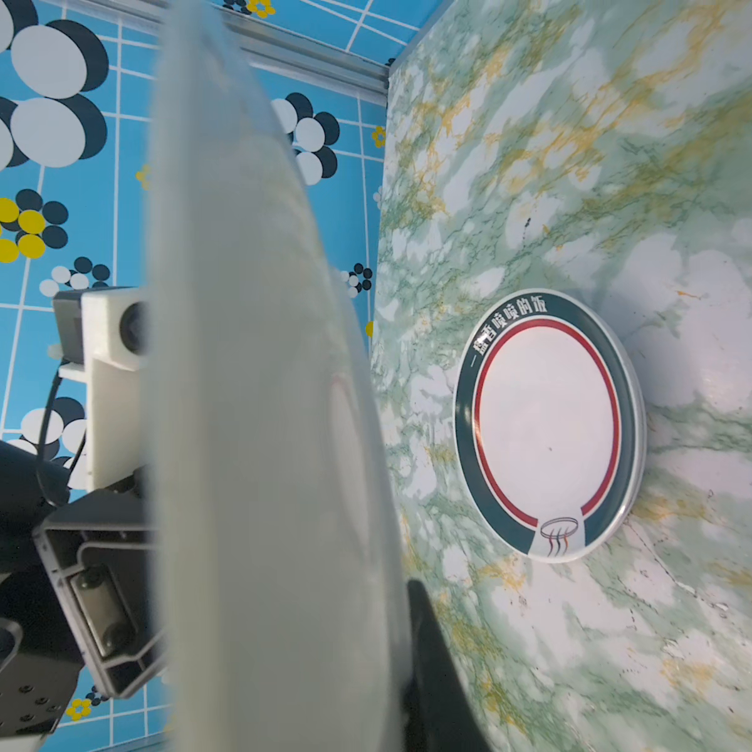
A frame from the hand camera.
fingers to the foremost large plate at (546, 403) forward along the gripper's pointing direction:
21 cm
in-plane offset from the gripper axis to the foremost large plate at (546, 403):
13 cm to the right, 7 cm down
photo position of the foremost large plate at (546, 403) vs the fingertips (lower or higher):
higher
